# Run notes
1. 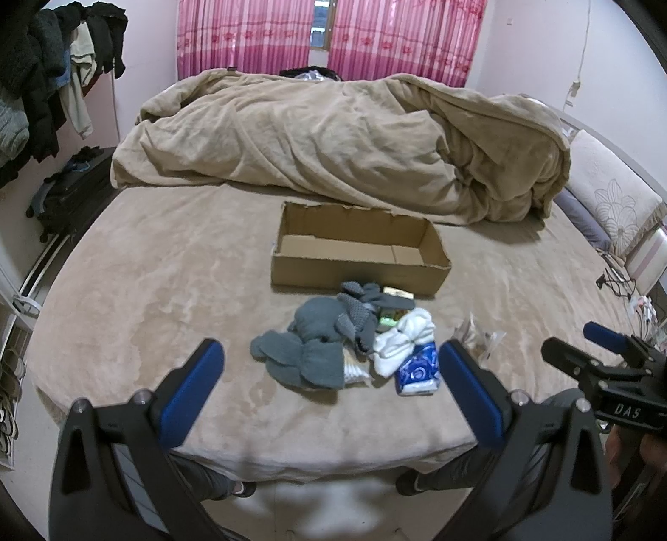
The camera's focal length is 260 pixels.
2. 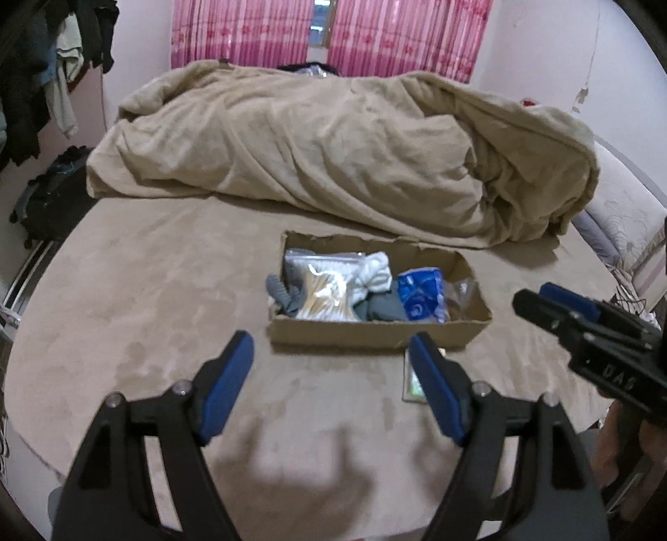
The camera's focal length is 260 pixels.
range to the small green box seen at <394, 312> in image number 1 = 33.4cm
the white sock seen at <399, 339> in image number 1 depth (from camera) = 28.4cm
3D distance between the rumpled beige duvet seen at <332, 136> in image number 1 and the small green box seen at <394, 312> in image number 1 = 37.0cm
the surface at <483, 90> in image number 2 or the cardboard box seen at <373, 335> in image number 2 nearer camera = the cardboard box seen at <373, 335> in image number 2
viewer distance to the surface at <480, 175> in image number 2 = 45.3cm
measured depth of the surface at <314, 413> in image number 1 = 26.4cm
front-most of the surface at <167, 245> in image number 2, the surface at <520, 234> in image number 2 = the surface at <167, 245> in image number 2
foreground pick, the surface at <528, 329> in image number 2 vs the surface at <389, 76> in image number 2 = the surface at <528, 329> in image number 2
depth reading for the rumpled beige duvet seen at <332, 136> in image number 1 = 48.3cm
